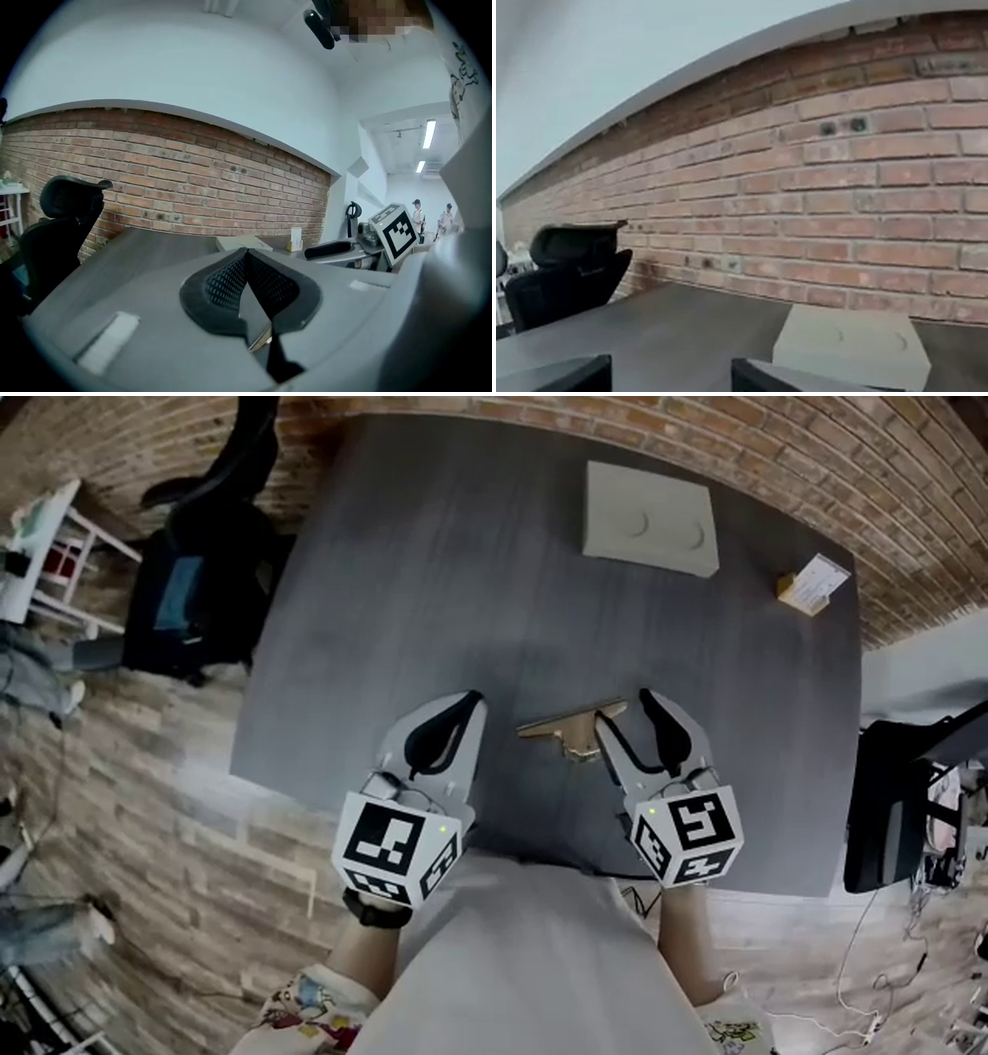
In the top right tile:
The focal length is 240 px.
If I'm looking through this camera, how far away is the surface at (708, 68) in meters?
0.672 m
Relative to the camera, is the surface at (723, 97) farther off than the surface at (811, 101)? Answer yes or no.
yes
Tell me the distance between the surface at (807, 156) and the surface at (763, 83). I need it in meters.
0.238 m
